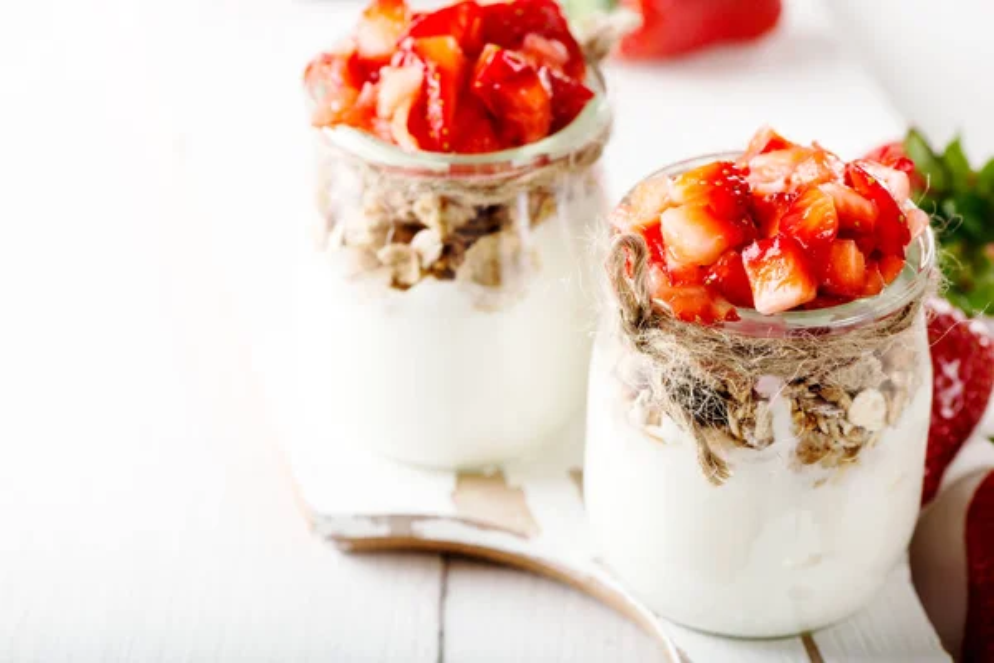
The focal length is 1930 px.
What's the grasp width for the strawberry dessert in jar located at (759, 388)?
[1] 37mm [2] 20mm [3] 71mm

[3] 71mm

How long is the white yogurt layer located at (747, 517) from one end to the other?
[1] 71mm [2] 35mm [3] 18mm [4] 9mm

[1] 71mm

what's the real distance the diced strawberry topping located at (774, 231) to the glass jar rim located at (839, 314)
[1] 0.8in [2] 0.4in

[1] 0.8in

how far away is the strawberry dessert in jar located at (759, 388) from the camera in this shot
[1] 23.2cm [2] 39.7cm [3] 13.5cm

[2] 39.7cm

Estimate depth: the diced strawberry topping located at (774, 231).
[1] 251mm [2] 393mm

[2] 393mm

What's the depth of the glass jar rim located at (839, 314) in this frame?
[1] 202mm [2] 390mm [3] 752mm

[2] 390mm

